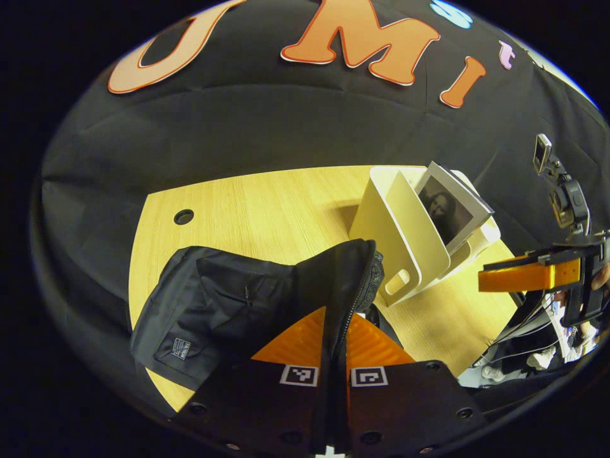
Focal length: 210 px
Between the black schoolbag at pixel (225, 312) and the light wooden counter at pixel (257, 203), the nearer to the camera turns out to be the black schoolbag.
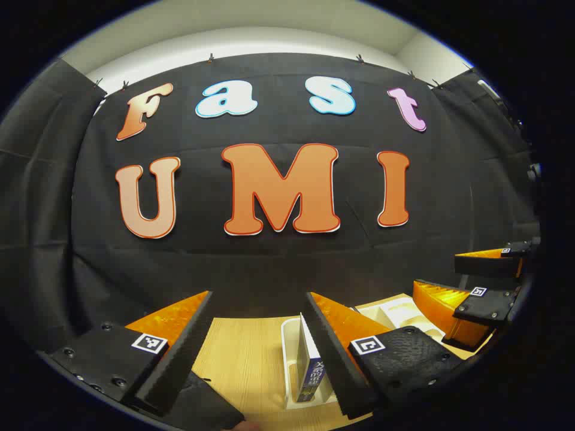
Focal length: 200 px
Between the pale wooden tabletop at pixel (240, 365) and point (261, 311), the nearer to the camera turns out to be the pale wooden tabletop at pixel (240, 365).
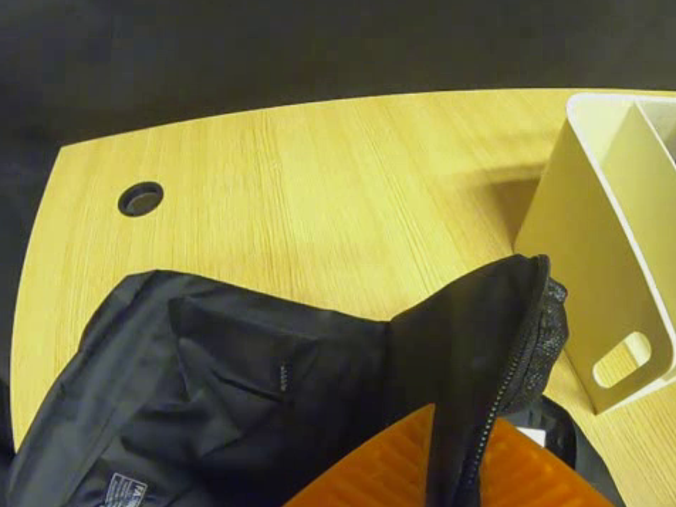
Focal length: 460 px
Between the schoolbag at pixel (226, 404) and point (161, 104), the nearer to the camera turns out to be the schoolbag at pixel (226, 404).
